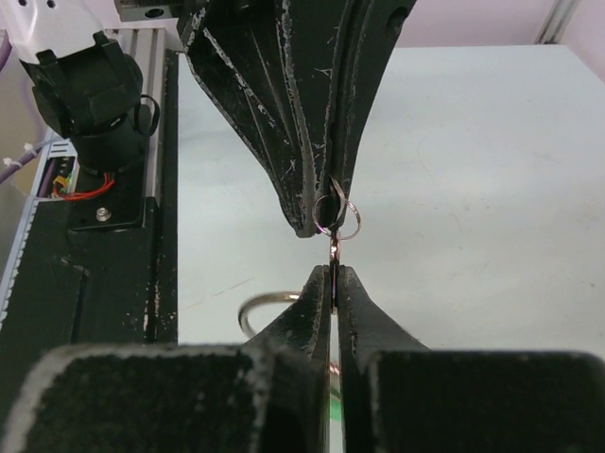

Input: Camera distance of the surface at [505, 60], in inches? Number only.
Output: 26.8
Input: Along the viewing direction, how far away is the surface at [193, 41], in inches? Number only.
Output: 5.4
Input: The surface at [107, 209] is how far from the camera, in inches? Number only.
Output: 17.2
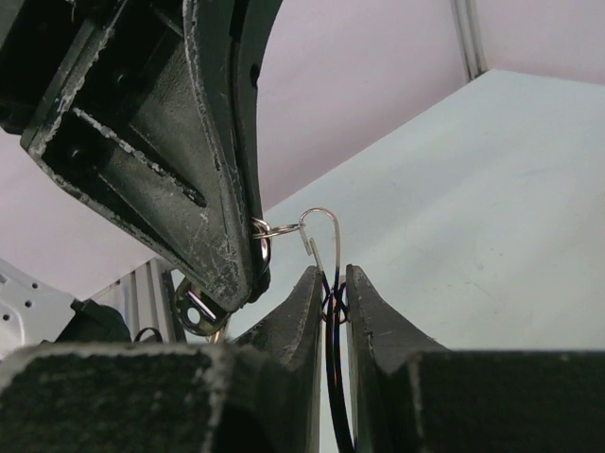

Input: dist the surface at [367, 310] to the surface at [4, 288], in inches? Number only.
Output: 15.0
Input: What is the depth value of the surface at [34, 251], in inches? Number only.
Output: 26.9
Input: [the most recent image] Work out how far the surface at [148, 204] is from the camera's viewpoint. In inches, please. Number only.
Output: 5.4
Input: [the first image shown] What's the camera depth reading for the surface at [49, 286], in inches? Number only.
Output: 15.4
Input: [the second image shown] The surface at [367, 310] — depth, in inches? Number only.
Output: 3.8
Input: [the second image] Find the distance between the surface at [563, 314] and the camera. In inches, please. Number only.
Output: 13.5
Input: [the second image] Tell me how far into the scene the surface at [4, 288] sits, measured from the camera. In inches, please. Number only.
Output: 14.4
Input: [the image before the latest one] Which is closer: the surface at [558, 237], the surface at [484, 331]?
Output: surface at [484, 331]
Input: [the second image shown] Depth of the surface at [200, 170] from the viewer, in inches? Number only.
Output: 5.2
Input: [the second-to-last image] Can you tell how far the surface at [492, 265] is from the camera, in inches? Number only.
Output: 16.7
